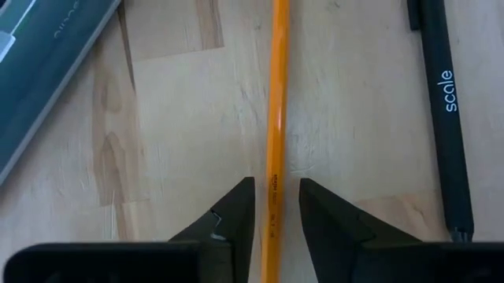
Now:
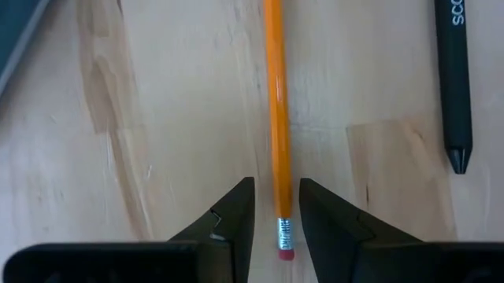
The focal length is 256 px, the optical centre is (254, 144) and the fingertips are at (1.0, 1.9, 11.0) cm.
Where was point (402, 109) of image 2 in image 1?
[401, 186]
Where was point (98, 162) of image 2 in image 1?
[101, 235]
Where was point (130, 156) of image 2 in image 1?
[134, 230]
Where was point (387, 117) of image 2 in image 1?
[387, 194]
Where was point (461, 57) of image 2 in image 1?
[456, 140]
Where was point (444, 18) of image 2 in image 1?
[438, 104]
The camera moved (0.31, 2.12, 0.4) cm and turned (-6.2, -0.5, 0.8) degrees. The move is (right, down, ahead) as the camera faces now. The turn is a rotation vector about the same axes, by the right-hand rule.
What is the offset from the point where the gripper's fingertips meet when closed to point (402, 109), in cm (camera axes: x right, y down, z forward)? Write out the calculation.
Same point in image 1: (401, 186)
Lens distortion: small
Corrected for the turn = (401, 186) rotated by (6.2, 0.5, -0.8) degrees = (403, 156)
Disparity in y = 156 − 109 = 47 px
Pixels from centre = 156 − 144 = 12 px
Depth = (focal length × move down − pixels from centre × move ahead) ÷ disparity = (256 × 2.12 − 12 × 0.4) ÷ 47 = (542.72 − 4.8) ÷ 47 = 537.92 ÷ 47 = 11.4 cm
Right of the camera = (x − centre x) × depth ÷ focal length = (402 − 254) × 11.4 ÷ 256 = 6.6 cm
Down from the camera = (y − centre y) × depth ÷ focal length = (109 − 144) × 11.4 ÷ 256 = -1.6 cm
Offset = (right, down, depth) − fingertips = (6.6, -1.6, 11.4) − (1.0, 1.9, 11.0) = (5.6, -3.5, 0.4) cm
Between the fingers? no
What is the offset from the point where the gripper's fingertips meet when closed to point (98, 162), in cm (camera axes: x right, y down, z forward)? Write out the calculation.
Same point in image 1: (101, 235)
Lens distortion: small
Corrected for the turn = (101, 235) rotated by (6.2, 0.5, -0.8) degrees = (110, 206)
Disparity in y = 206 − 162 = 44 px
Pixels from centre = 206 − 144 = 62 px
Depth = (focal length × move down − pixels from centre × move ahead) ÷ disparity = (256 × 2.12 − 62 × 0.4) ÷ 44 = (542.72 − 24.8) ÷ 44 = 517.92 ÷ 44 = 11.8 cm
Right of the camera = (x − centre x) × depth ÷ focal length = (98 − 254) × 11.8 ÷ 256 = -7.2 cm
Down from the camera = (y − centre y) × depth ÷ focal length = (162 − 144) × 11.8 ÷ 256 = 0.8 cm
Offset = (right, down, depth) − fingertips = (-7.2, 0.8, 11.8) − (1.0, 1.9, 11.0) = (-8.2, -1.1, 0.8) cm
Between the fingers? no
